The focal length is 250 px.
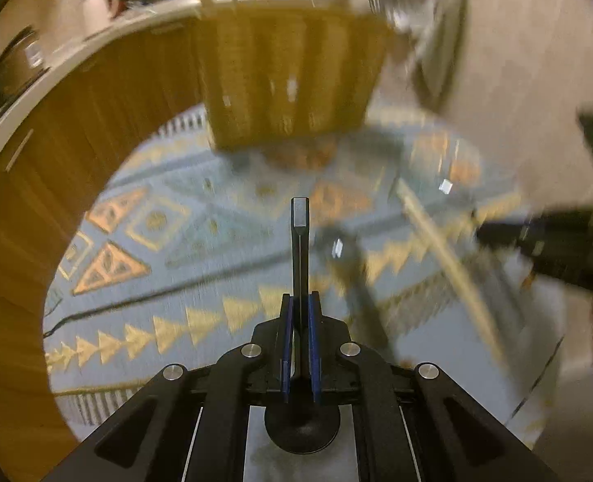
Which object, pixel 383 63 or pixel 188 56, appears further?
pixel 188 56

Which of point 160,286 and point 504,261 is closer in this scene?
point 160,286

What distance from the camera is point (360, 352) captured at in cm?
7.7

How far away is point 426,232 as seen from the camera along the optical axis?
0.222 m

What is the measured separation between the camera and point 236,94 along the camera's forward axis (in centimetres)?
19.6

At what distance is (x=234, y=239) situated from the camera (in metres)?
0.197

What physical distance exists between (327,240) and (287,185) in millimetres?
66

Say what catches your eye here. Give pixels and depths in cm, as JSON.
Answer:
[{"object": "black spoon", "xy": [300, 238], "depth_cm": 14.1}, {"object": "patterned tabletop", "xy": [203, 221], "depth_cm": 20.2}]

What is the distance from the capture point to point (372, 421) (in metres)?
0.049

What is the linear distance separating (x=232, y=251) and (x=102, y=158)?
3.035ft

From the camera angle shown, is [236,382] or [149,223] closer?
[236,382]

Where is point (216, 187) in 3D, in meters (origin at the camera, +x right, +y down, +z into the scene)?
(-0.074, -0.049, 0.222)

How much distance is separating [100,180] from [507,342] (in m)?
1.116

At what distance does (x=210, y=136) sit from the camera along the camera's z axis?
259 millimetres

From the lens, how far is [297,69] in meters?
0.189

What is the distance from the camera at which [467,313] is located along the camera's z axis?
18.2 cm

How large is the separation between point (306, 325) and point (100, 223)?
21.6cm

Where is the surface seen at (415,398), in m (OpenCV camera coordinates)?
(0.037, 0.049, 0.061)
